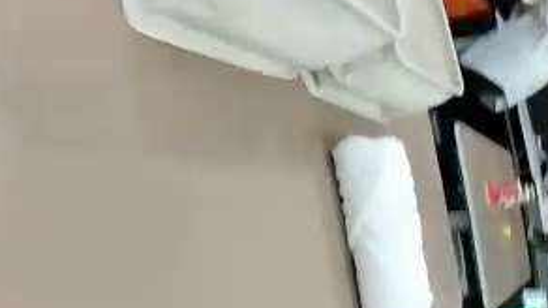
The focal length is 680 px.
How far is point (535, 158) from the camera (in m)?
4.202
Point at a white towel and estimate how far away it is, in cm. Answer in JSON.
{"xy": [383, 230], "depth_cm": 73.2}
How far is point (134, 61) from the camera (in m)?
0.482
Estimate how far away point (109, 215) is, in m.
0.426
